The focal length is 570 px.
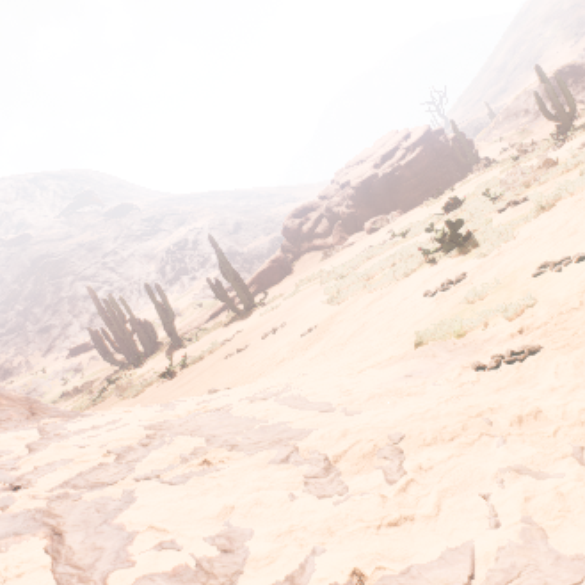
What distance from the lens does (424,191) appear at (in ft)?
107

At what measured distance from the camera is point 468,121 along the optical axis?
2696 inches

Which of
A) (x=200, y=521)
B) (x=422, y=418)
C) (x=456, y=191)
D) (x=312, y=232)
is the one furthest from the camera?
(x=312, y=232)

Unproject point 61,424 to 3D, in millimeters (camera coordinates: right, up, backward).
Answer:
(-1993, -1103, -5157)

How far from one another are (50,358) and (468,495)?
6389 cm

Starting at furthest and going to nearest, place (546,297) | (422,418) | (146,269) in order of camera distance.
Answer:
(146,269) → (546,297) → (422,418)

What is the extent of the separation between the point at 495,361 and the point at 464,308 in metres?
2.54

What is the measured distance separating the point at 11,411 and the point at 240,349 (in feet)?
25.1

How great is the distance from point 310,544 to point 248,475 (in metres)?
0.76

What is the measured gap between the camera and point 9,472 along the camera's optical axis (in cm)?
322

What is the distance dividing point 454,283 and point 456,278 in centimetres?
8

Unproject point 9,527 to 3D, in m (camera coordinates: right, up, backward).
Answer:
(-1.06, -0.86, -2.29)

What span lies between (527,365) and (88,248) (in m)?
77.5

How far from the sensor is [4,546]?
2.11 m

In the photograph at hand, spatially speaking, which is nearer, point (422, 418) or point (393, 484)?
point (393, 484)

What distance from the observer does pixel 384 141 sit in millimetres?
37643

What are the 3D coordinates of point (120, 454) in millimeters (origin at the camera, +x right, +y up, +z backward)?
(-986, -906, -3431)

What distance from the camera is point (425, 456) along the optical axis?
2556 mm

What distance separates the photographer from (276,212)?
257 ft

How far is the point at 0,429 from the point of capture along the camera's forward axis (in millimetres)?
5467

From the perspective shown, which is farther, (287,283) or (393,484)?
(287,283)

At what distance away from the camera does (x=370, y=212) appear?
32904 millimetres
